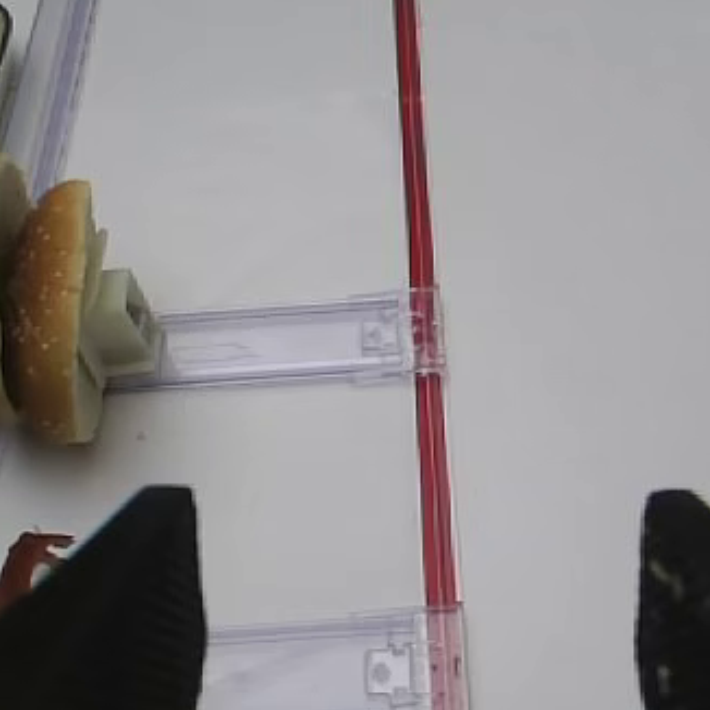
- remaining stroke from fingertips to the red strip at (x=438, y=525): 20 cm
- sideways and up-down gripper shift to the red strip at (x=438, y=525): right: 1 cm, down: 14 cm
